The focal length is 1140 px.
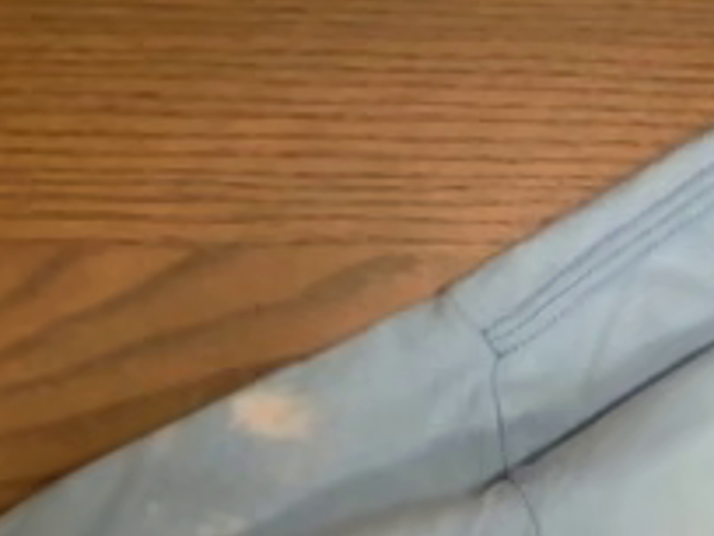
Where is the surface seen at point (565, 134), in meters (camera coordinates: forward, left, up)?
(0.300, -0.055, 0.035)

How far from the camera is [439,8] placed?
30.5cm

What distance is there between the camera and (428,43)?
30.3 centimetres

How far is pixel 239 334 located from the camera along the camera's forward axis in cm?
28.8

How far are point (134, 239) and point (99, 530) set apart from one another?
7.3 cm

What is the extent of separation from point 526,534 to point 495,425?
0.028 metres

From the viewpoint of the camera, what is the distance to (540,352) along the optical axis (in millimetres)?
290

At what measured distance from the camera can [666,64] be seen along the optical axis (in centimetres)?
30.4

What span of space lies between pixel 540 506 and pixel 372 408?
49 millimetres

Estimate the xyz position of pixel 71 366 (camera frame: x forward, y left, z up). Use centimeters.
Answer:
(28.6, 7.1, -2.5)

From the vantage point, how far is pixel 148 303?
0.289m

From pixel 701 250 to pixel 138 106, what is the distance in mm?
151

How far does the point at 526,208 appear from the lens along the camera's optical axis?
296 millimetres

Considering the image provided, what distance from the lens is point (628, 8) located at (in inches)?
12.06

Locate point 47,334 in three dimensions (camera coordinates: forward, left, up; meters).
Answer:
(0.287, 0.078, -0.017)

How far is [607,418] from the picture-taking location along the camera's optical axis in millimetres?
288

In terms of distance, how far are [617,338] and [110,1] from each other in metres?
0.158

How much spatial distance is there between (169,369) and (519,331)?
3.52 inches
